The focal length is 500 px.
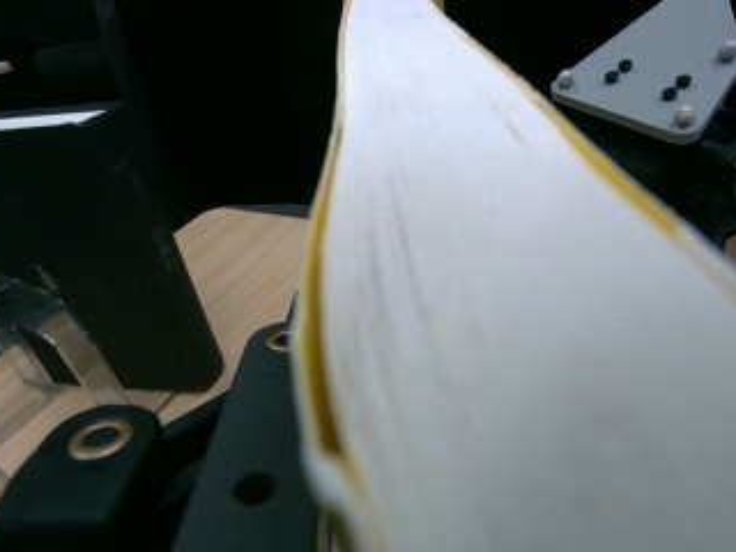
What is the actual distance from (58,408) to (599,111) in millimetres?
428

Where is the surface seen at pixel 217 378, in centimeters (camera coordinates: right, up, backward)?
(-11.9, -8.1, -39.8)

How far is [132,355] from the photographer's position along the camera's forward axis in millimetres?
377

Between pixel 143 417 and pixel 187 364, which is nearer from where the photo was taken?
pixel 143 417

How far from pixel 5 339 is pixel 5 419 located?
6.3cm

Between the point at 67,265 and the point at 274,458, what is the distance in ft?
1.087

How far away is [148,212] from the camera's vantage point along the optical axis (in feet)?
1.042

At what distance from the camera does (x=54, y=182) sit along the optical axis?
29.4 centimetres

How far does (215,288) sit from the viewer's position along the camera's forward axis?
20.05 inches

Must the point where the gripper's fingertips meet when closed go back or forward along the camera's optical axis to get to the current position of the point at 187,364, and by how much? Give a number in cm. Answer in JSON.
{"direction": "forward", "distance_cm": 26.2}

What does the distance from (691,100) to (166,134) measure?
4.862ft

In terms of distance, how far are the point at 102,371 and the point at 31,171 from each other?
133mm

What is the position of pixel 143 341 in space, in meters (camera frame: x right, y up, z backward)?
(-0.161, -0.047, -0.363)

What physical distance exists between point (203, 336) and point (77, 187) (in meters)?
0.137

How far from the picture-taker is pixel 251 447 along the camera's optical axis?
0.063m

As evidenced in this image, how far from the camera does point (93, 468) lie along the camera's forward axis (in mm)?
61

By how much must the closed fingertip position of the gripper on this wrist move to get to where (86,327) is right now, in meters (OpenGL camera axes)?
(-0.214, -0.042, -0.262)

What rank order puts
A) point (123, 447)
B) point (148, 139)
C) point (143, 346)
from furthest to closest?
point (148, 139), point (143, 346), point (123, 447)

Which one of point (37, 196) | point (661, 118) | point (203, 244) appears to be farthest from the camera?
point (203, 244)

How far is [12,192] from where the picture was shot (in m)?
0.306

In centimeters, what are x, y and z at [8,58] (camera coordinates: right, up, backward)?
(-132.8, 80.3, -186.7)

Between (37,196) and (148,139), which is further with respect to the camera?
(148,139)

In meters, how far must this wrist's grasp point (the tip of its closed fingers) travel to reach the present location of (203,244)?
0.519

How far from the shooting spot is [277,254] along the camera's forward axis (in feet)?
1.790

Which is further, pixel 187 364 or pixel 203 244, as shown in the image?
pixel 203 244

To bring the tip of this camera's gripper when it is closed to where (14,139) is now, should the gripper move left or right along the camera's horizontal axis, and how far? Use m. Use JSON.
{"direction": "left", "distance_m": 0.204}

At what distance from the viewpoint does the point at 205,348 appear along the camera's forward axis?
38.2 cm
